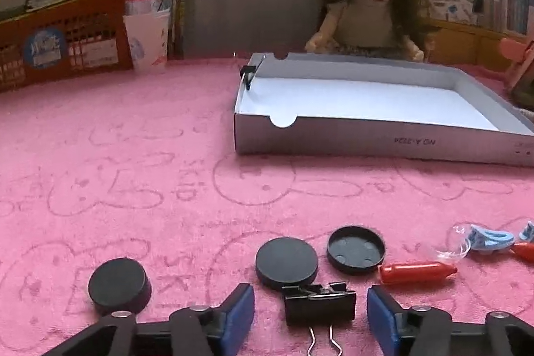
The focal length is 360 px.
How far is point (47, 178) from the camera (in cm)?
24.7
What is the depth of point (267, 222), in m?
0.22
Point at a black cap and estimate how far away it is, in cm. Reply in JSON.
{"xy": [355, 248], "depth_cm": 20.6}
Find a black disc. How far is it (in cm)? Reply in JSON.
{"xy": [286, 262], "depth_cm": 18.8}
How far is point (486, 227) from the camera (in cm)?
23.6
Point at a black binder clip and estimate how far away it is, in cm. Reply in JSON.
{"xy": [310, 305], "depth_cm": 15.4}
